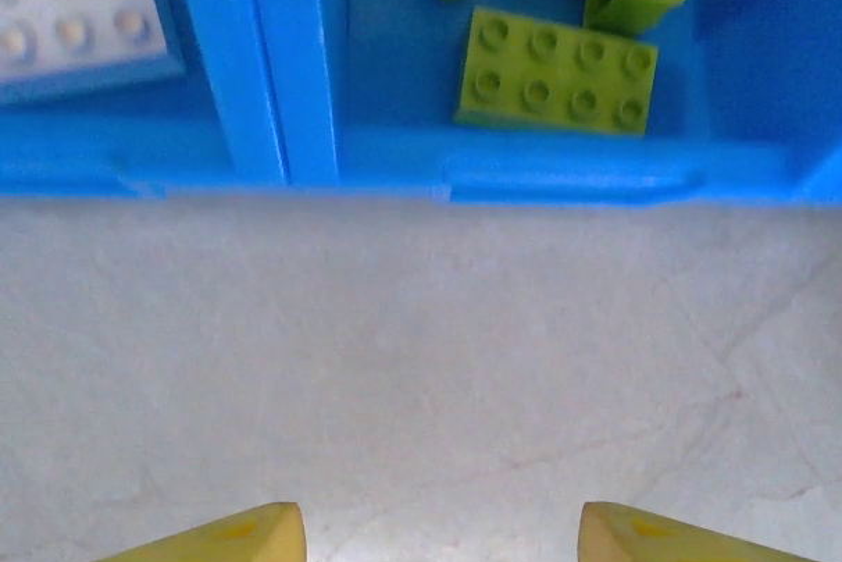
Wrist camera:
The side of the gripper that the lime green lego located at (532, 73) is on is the right.
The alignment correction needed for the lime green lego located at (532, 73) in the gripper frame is 3.0 centimetres to the right and 6.9 centimetres up.
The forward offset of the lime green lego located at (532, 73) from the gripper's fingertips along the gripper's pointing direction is 12.4 centimetres.
